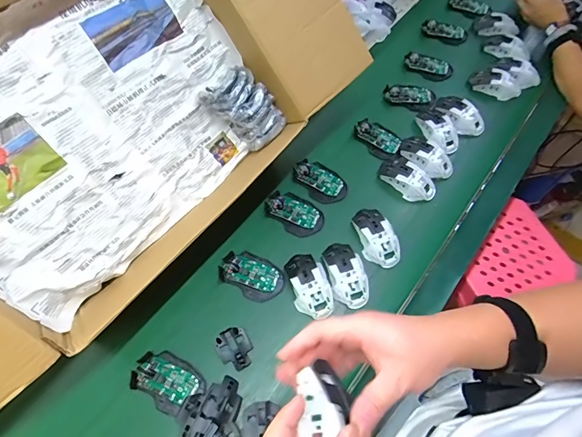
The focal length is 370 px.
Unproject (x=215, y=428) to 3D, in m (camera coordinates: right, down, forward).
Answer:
(-0.108, 0.303, 0.532)

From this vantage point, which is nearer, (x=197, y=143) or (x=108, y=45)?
(x=108, y=45)

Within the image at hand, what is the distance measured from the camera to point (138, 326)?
645 millimetres

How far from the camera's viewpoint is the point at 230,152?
2.173 ft

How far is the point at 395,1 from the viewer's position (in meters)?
0.986

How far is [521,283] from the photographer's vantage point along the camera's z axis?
36.50 inches

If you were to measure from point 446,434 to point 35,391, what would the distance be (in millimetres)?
594

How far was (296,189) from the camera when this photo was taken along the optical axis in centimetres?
73.4

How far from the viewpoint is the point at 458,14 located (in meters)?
0.974

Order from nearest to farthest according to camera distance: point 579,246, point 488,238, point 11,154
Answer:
point 11,154, point 488,238, point 579,246

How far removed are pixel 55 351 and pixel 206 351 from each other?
217 mm

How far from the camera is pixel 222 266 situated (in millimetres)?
656

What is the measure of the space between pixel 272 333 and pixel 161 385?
18.6cm

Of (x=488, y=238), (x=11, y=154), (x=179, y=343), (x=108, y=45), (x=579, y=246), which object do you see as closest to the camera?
(x=11, y=154)

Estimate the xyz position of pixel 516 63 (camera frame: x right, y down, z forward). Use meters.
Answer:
(0.514, -0.355, 0.842)

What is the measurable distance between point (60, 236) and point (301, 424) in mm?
423

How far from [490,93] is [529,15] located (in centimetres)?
23.4

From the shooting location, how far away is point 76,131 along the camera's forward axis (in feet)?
1.731

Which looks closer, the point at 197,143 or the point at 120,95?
the point at 120,95

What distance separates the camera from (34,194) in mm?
497

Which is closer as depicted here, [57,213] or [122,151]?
[57,213]

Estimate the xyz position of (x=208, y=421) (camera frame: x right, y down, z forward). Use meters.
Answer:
(-0.119, 0.293, 0.531)

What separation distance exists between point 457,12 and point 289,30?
628 millimetres
